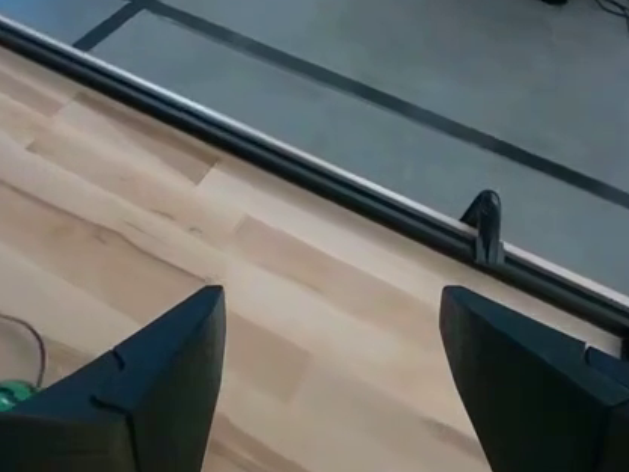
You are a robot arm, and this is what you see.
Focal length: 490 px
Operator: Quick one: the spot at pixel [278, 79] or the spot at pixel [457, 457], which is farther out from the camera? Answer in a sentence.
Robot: Measured from the camera, the farther of the spot at pixel [457, 457] and the spot at pixel [278, 79] is the spot at pixel [278, 79].
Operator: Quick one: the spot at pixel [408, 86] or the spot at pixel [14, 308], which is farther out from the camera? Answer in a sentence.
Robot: Measured from the camera, the farther of the spot at pixel [14, 308] and the spot at pixel [408, 86] is the spot at pixel [408, 86].
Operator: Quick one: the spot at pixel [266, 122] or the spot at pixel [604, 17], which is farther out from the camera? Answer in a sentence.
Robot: Measured from the camera, the farther of the spot at pixel [604, 17] and the spot at pixel [266, 122] is the spot at pixel [604, 17].
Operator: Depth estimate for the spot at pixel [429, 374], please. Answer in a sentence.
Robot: The distance between the lens and the spot at pixel [429, 374] is 0.39 meters.
